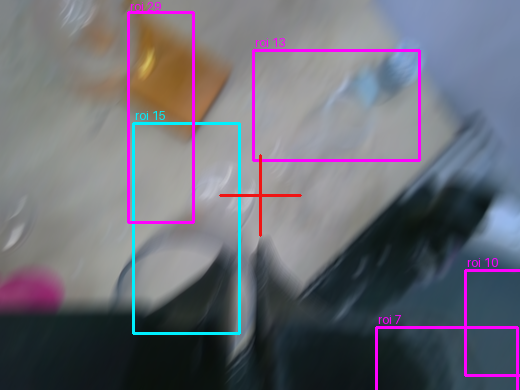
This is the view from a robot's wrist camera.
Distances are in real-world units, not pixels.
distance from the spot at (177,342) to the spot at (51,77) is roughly 0.51 m
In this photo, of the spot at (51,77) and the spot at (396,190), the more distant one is the spot at (396,190).
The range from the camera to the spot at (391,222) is 0.55 m.
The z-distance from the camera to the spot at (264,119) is 0.52 m.
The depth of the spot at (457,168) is 0.63 m.
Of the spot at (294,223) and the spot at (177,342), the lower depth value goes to the spot at (177,342).
